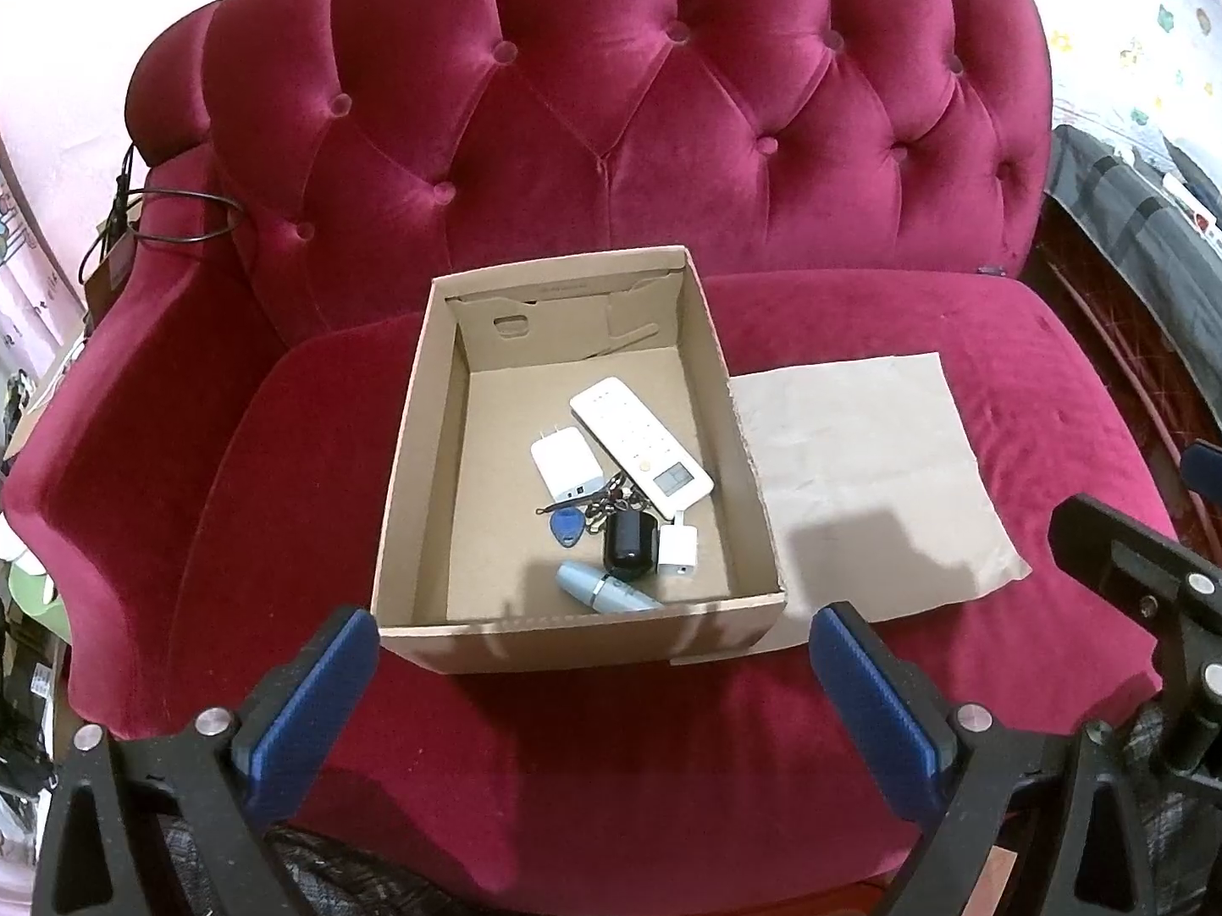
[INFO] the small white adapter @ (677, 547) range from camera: 350 millimetres.
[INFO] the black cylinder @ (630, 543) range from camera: 347 millimetres.
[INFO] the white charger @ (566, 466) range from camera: 399 millimetres.
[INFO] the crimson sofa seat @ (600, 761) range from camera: 295 millimetres.
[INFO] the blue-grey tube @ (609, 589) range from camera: 339 millimetres.
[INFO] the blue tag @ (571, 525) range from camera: 391 millimetres.
